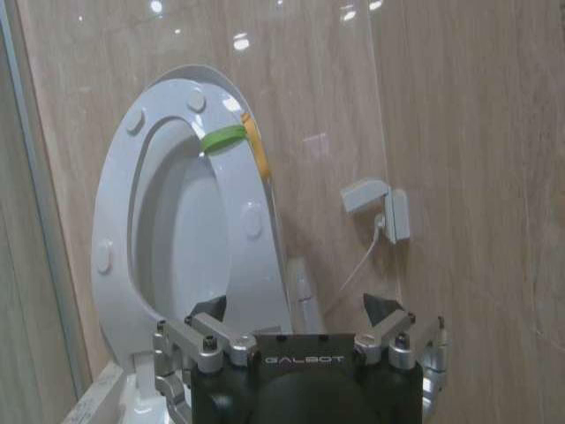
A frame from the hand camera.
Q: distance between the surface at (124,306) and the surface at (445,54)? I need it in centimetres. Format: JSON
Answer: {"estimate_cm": 66}
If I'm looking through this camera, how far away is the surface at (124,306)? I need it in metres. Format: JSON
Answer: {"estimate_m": 0.55}
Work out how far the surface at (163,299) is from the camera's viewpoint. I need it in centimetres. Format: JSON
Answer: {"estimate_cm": 62}
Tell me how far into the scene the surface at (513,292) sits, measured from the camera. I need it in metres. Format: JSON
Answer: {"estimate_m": 0.36}
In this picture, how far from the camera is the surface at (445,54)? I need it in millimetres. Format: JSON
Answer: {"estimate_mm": 463}
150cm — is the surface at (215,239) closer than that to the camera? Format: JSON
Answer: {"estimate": true}
